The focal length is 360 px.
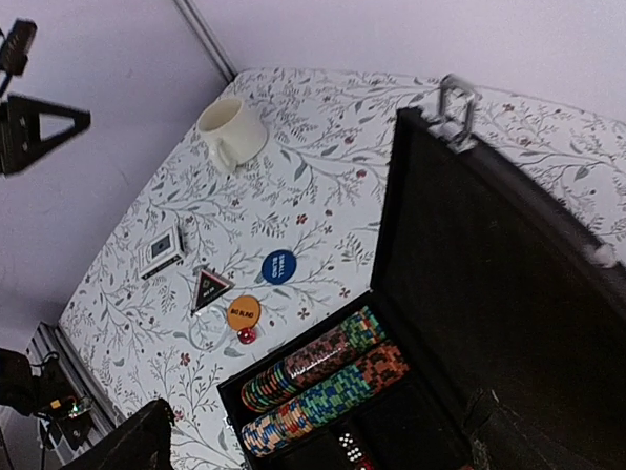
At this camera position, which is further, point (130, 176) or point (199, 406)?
point (130, 176)

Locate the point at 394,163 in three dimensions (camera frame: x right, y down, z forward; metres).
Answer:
(0.056, -0.049, 0.239)

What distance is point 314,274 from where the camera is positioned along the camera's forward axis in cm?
44.0

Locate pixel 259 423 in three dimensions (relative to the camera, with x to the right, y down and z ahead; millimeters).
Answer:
(-54, 188, 323)

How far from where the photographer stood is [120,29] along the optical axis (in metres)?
0.574

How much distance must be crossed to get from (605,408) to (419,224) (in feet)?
0.585

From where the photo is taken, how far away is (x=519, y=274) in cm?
17.4

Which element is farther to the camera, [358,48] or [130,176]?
[130,176]

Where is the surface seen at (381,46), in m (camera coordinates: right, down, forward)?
(0.116, -0.320, 0.545)

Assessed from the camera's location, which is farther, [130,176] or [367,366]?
[130,176]

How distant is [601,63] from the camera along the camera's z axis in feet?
1.100

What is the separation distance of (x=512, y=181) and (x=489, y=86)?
1.396 feet

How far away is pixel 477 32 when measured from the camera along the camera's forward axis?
42.3 centimetres

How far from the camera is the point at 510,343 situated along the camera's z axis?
0.647ft

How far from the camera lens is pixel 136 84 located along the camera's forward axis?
0.649 meters

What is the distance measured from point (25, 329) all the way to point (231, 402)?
575 millimetres

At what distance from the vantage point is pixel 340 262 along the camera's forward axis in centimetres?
43.5

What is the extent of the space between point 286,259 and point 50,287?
0.549 m

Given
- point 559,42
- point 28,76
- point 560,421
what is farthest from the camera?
point 28,76

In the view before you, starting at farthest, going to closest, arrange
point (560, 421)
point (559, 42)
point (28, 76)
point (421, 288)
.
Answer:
point (28, 76) > point (559, 42) > point (421, 288) > point (560, 421)

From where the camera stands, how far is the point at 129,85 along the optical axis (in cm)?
64.0

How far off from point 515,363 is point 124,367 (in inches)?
20.17

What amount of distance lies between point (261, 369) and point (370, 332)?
12.8 cm
